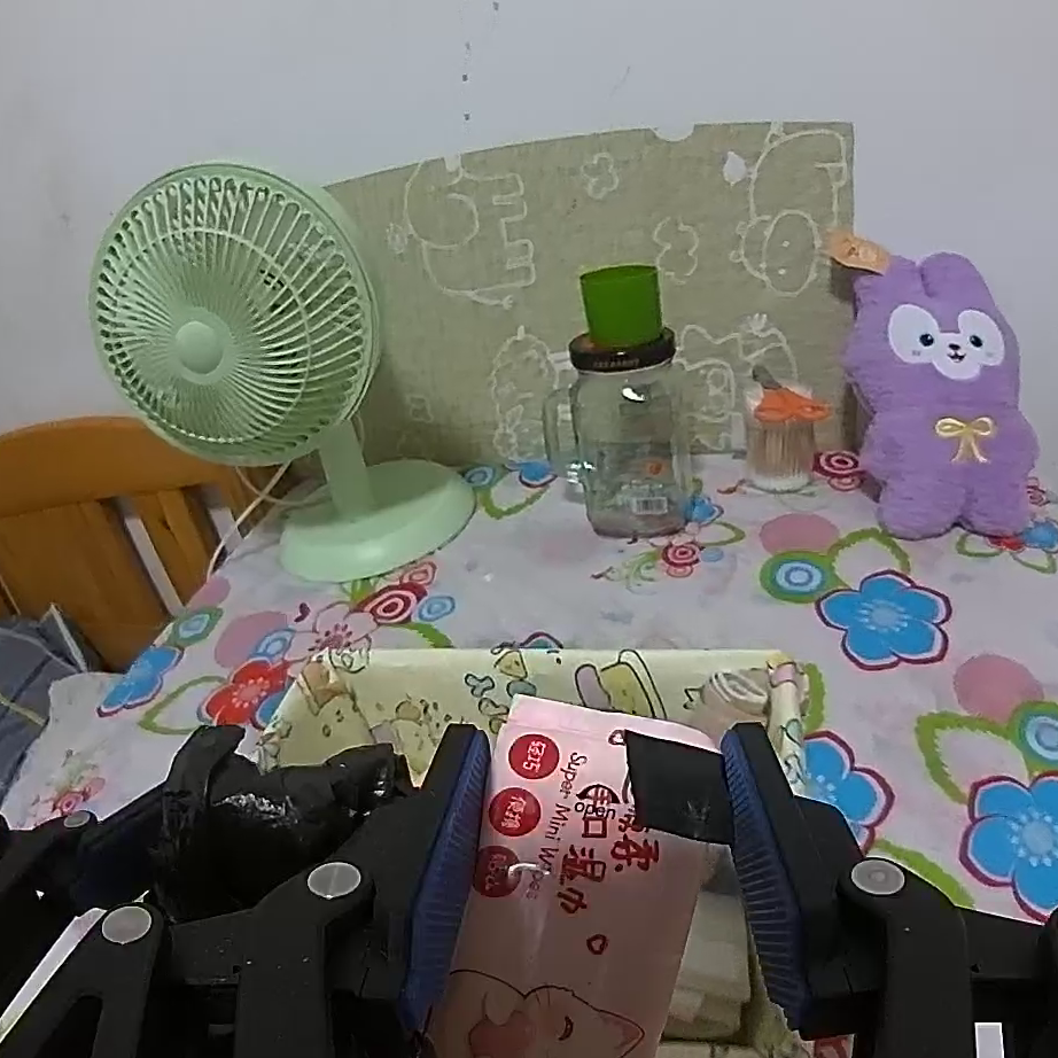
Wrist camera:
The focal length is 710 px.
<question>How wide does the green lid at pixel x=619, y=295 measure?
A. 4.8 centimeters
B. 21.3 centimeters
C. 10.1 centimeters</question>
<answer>A.</answer>
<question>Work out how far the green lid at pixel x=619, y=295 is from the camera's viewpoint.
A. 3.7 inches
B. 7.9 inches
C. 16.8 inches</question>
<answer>C.</answer>
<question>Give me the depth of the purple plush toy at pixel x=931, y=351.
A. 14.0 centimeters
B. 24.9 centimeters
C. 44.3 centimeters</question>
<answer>C.</answer>
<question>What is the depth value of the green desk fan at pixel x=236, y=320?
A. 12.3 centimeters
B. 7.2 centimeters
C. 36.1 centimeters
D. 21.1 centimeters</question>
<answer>C.</answer>
